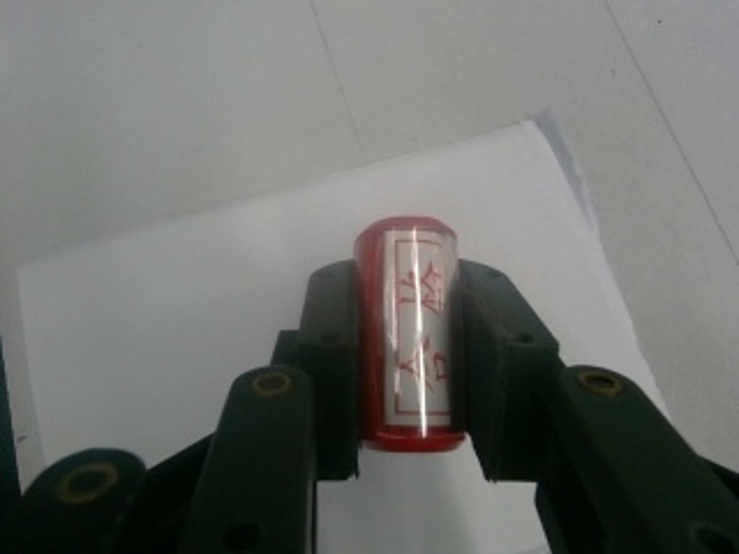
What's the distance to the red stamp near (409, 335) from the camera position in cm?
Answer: Estimated at 9.1 cm.
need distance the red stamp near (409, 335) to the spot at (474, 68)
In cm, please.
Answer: 10.1 cm or so.
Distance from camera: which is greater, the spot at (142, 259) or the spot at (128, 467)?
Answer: The spot at (142, 259) is more distant.
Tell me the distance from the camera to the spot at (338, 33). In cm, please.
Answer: The depth is 15.5 cm.
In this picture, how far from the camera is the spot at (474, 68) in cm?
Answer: 15.4 cm or so.
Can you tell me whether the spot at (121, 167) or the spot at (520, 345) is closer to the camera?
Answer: That's the spot at (520, 345).
